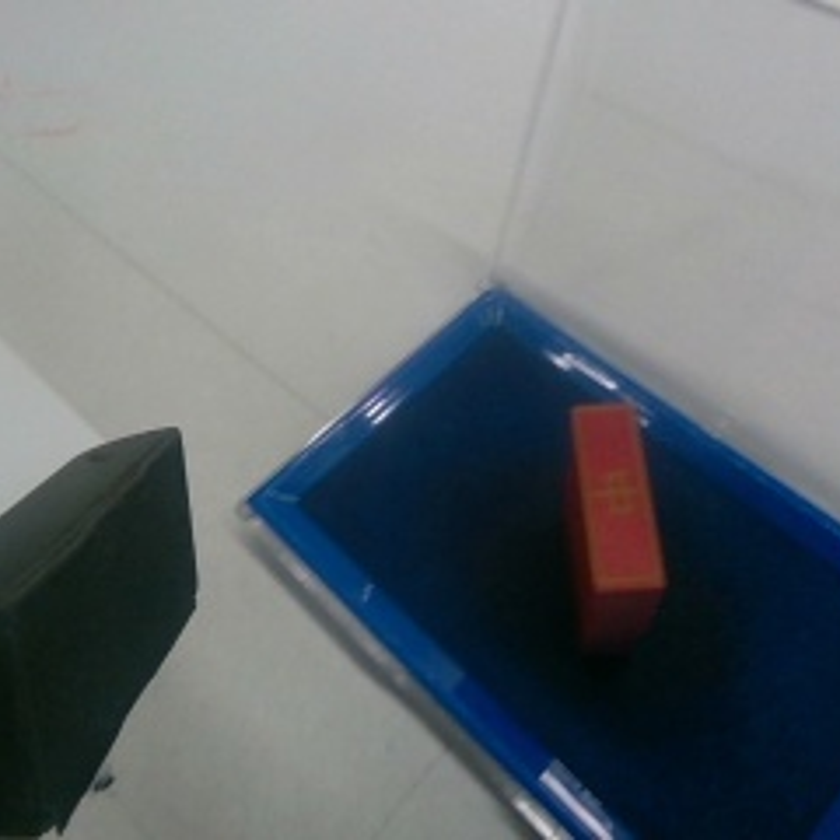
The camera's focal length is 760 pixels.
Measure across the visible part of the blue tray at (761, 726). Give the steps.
Physical span ≈ 8.0 cm
Edge pixels: (483, 750), (751, 465)
Apparent span = √((751 - 483)² + (750 - 465)²) = 391 px
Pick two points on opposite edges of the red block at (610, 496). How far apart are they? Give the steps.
Physical span ≈ 4.4 cm
Edge pixels: (601, 408), (626, 648)
Apparent span = √((626 - 601)² + (648 - 408)²) = 241 px
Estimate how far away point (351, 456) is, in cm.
17.4
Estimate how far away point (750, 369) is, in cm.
19.4
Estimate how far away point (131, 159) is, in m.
0.26
